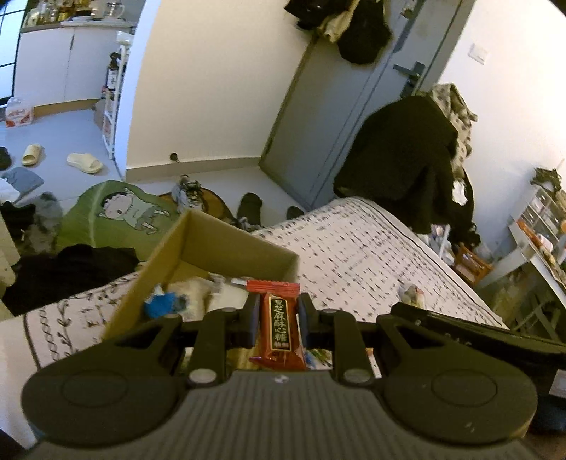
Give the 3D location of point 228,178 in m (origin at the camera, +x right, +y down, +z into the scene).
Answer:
(-0.302, -0.329, 1.468)

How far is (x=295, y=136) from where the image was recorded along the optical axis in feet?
4.890

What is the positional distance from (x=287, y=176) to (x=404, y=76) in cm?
90.9

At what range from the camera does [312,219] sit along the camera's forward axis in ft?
1.816

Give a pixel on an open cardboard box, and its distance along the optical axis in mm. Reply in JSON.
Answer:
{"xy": [226, 243], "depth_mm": 324}

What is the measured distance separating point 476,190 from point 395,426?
1170 millimetres

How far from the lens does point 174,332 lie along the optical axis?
0.081 meters

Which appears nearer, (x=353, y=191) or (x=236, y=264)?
(x=236, y=264)

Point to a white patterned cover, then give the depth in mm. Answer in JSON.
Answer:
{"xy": [371, 255], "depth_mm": 537}

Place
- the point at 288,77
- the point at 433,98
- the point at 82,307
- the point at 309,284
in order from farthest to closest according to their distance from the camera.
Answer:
the point at 288,77 > the point at 433,98 > the point at 309,284 > the point at 82,307

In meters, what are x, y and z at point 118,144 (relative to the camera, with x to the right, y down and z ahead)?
(-0.811, -0.456, 1.078)

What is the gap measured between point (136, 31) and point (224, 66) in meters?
0.483

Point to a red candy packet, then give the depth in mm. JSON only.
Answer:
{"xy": [279, 326], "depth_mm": 121}

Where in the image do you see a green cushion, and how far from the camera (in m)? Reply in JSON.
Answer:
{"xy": [116, 216], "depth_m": 0.924}

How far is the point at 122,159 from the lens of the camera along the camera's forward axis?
1.076m

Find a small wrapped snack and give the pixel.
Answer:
[411, 293]

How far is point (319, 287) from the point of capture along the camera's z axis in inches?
16.63

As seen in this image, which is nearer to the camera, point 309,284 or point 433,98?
point 309,284

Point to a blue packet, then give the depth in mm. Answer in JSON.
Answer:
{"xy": [164, 304], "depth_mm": 238}

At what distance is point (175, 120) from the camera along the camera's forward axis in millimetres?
1091

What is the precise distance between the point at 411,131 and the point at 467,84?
1.916ft

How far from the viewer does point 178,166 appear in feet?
4.136

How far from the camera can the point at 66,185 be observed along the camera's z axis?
35.69 inches
